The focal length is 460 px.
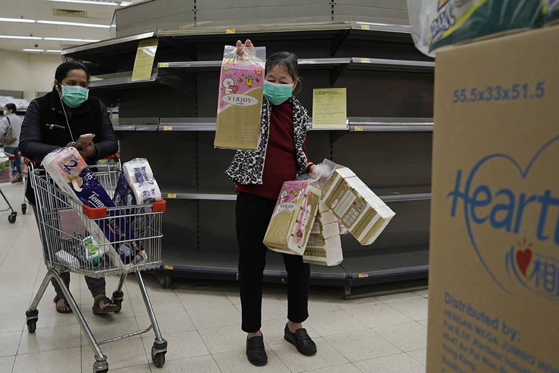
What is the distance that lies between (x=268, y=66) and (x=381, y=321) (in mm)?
1640

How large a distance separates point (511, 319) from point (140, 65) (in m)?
3.10

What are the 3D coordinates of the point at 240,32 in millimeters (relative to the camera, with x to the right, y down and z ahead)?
(-263, -1035, 3076)

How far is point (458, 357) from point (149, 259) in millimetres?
1706

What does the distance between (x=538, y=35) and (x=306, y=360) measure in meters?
2.01

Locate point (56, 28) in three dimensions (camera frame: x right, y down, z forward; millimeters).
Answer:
(-5715, -4049, 11750)

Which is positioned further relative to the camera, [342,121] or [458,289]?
[342,121]

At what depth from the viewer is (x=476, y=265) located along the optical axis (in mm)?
628

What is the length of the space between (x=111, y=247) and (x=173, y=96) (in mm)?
2061

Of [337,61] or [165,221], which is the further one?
[165,221]

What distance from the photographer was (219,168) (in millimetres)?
3715

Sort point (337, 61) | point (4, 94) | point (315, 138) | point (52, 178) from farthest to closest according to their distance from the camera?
point (4, 94) → point (315, 138) → point (337, 61) → point (52, 178)

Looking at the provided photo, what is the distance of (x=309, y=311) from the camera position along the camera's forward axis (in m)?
2.89

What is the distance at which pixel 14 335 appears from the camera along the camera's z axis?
2500mm

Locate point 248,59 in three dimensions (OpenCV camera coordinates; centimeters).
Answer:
(-12, -50, 180)

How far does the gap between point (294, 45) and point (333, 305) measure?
193 centimetres

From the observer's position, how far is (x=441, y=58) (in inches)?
26.9

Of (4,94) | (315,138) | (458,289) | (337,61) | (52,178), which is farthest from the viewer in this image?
(4,94)

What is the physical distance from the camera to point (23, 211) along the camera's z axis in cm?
637

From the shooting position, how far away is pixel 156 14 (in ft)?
12.9

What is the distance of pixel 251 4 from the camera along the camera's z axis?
3.58 m

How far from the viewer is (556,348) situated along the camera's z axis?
0.53 m

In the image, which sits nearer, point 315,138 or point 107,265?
point 107,265
